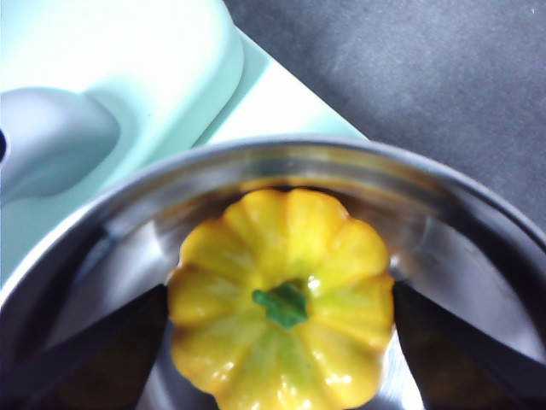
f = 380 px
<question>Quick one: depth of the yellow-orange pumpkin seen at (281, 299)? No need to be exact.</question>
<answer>about 0.10 m</answer>
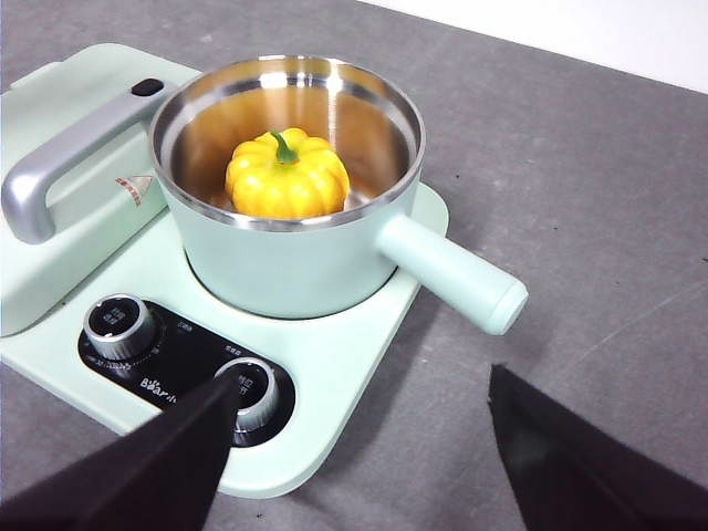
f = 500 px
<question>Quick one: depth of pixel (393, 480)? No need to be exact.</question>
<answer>about 0.30 m</answer>
